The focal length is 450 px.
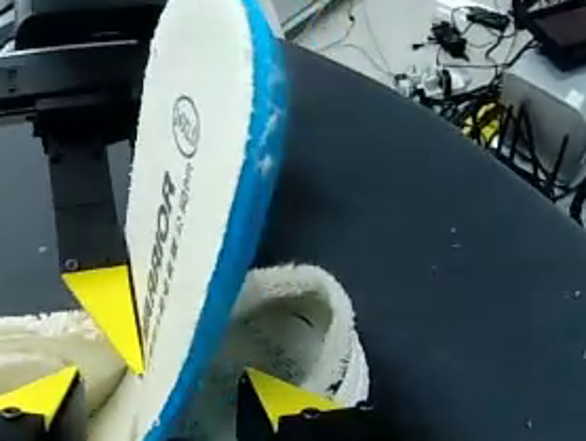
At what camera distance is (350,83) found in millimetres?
291

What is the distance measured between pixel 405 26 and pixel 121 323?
5.680 feet

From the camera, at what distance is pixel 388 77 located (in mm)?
1449

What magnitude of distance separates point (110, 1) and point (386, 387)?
0.181 metres

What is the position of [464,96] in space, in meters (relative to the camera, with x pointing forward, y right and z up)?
(1.259, 0.544, 0.362)

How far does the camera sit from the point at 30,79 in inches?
4.80

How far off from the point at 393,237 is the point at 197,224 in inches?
5.89

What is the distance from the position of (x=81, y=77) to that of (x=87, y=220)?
0.049 m

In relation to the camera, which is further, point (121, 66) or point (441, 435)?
point (441, 435)

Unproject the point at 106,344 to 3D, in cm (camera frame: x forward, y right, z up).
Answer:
(13.8, -6.2, -4.3)

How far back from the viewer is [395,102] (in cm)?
27.0

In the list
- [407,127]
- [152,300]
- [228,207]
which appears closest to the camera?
[228,207]

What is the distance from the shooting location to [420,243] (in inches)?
8.35

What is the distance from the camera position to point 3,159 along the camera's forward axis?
0.365m

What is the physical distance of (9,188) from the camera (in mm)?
330

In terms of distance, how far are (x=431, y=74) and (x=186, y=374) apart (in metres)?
1.420

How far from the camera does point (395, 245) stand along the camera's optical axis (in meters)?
0.215

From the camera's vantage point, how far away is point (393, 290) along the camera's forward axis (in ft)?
0.662

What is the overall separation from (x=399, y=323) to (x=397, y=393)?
0.031 meters

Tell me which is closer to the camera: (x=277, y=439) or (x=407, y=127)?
(x=277, y=439)

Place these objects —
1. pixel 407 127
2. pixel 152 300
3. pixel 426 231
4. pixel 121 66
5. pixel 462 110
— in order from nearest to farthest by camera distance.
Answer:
pixel 152 300
pixel 121 66
pixel 426 231
pixel 407 127
pixel 462 110

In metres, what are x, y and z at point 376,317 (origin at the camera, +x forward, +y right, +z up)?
(0.196, 0.039, -0.043)

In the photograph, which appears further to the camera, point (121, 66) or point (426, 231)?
point (426, 231)
